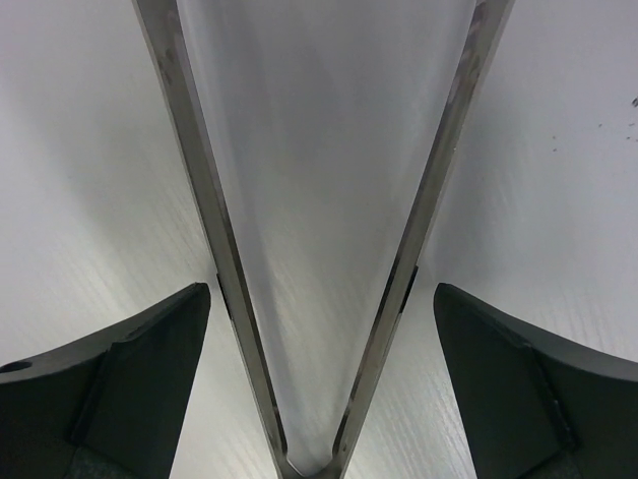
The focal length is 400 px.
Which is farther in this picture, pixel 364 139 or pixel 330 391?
pixel 330 391

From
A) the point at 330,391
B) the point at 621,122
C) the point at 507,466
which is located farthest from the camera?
the point at 330,391

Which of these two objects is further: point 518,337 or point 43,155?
point 43,155

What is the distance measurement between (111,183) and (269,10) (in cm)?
8.0

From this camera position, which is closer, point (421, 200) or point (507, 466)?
point (507, 466)

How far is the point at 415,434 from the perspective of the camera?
0.18m

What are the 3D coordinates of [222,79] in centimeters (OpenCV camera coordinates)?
(-3.1, -5.2, 12.9)

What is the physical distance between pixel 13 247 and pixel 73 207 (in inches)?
1.23

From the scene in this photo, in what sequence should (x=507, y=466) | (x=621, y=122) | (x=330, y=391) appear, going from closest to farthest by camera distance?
(x=507, y=466) < (x=621, y=122) < (x=330, y=391)

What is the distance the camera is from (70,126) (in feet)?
0.45

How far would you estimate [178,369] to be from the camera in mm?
119

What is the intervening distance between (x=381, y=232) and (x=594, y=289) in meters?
0.09

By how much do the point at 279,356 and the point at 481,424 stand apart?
0.276ft

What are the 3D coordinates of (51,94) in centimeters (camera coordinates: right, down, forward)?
(-8.9, -4.8, 13.2)

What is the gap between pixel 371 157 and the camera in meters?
0.14

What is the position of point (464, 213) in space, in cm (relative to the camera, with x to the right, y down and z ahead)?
(5.2, -0.9, 14.2)

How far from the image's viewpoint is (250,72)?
12.8 centimetres

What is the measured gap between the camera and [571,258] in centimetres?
14.7

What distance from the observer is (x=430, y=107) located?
130 millimetres

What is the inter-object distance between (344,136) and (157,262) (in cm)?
8.5

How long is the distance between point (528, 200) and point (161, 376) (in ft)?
0.43

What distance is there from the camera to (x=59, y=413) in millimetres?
67

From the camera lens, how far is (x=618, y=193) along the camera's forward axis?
138 mm
